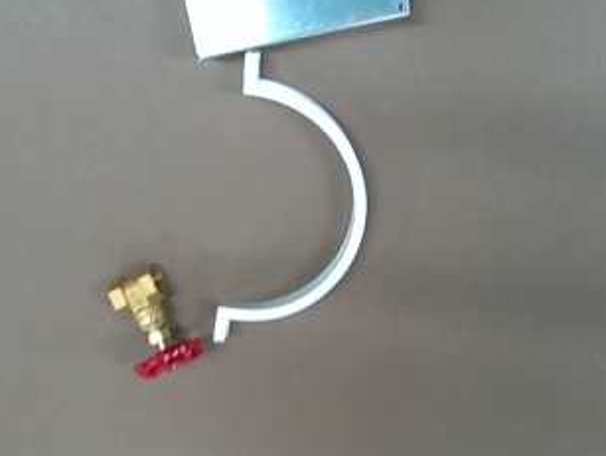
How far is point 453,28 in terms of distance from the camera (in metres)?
0.504

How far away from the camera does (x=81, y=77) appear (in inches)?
20.21

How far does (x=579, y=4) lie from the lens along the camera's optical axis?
50.0cm

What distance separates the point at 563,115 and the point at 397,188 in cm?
11.7

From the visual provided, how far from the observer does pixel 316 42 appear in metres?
0.507

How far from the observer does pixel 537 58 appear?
50.8cm

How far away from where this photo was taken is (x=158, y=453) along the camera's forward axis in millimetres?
583

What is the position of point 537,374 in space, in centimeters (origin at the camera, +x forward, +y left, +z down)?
(56.3, -17.1, 10.7)

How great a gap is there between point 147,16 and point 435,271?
0.260 metres

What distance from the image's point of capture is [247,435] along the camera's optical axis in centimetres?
57.8

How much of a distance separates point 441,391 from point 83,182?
30.0 cm

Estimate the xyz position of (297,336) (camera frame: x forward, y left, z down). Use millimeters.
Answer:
(557, 5, 80)

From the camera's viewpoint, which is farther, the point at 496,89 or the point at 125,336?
the point at 125,336

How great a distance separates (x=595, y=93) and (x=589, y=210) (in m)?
0.078

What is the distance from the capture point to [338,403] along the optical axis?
0.570 m

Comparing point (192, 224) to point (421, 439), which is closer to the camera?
point (192, 224)

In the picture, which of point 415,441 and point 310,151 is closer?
point 310,151

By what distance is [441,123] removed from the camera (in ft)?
1.702

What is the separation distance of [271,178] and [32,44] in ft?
0.597

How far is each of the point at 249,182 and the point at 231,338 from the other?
117 millimetres

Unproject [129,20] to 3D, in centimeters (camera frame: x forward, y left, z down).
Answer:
(50.4, 11.4, -13.5)
